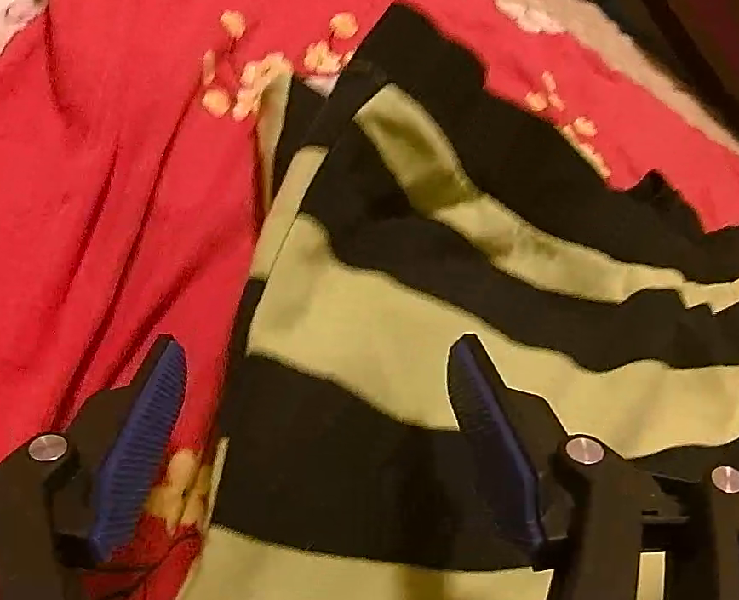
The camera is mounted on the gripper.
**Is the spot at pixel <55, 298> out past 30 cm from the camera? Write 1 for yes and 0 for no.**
0

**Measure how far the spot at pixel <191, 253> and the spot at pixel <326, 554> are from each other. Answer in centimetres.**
Just about 11.3 cm.

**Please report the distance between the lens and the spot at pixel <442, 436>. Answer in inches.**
The depth is 5.3 in.

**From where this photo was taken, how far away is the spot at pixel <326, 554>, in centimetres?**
It's roughly 11.0 cm from the lens.

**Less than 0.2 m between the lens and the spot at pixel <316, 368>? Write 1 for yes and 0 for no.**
1

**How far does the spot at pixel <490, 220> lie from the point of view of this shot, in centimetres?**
Looks like 20.1 cm.

